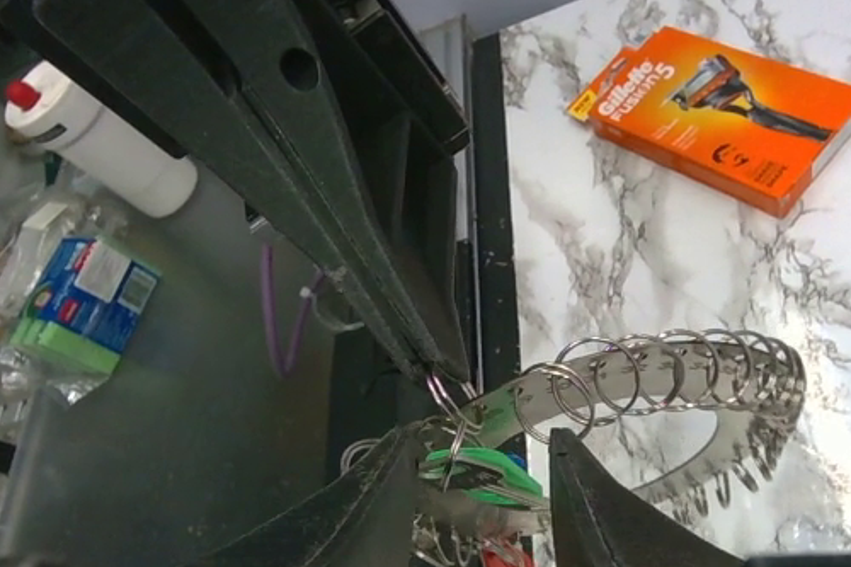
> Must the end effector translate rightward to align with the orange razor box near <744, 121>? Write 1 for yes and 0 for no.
1
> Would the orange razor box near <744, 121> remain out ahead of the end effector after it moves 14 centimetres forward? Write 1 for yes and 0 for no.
1
